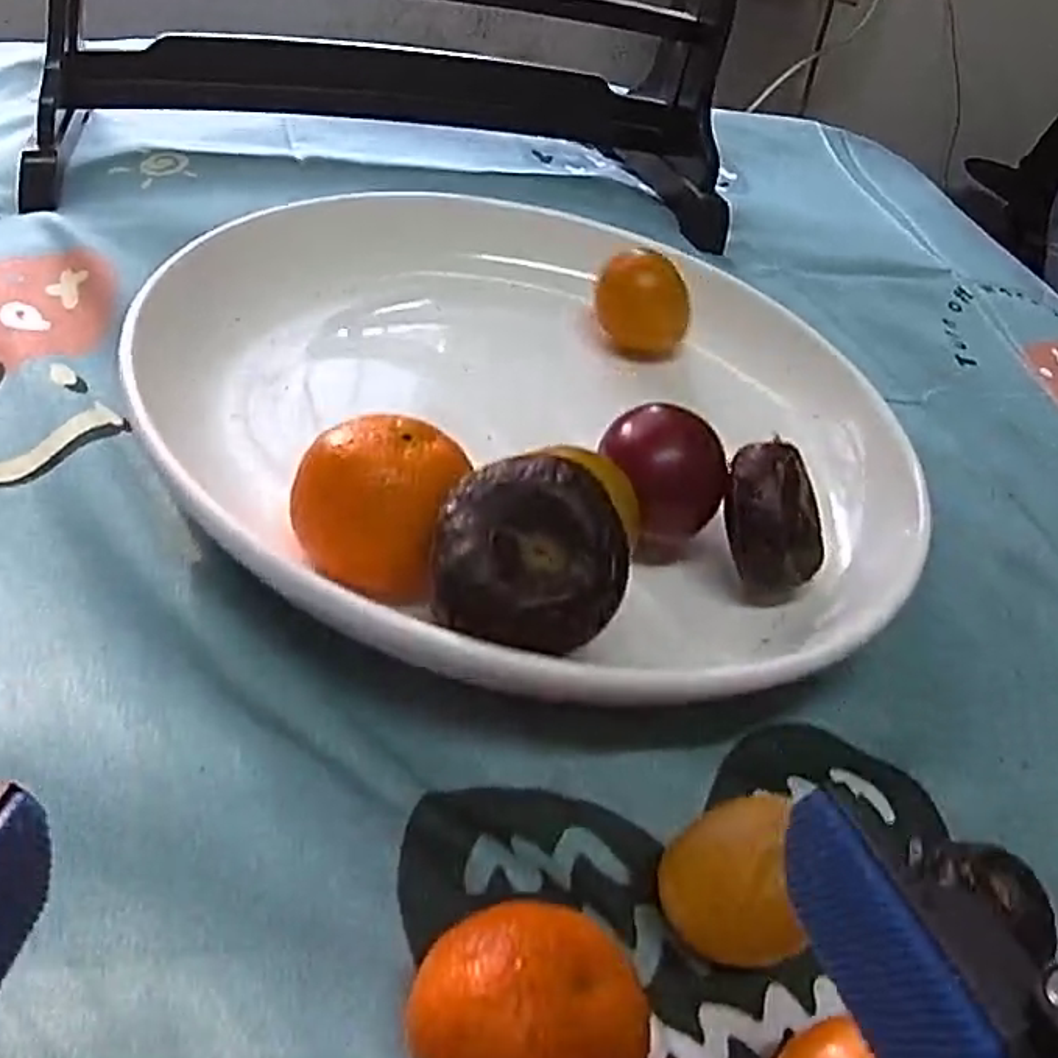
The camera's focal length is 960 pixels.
Operator: Would nudging the purple-red fruit at <664, 469> leftward in the camera's view give it more room from the black-framed round painted screen at <399, 80>?
Robot: no
Operator: A guess about which side of the purple-red fruit at <664, 469> the black-framed round painted screen at <399, 80> is on turned out incorrect. Which side was guessed, left or right?
Robot: right
Operator: Dragging both straight at the camera, does the purple-red fruit at <664, 469> reach it after the black-framed round painted screen at <399, 80>?
Robot: no
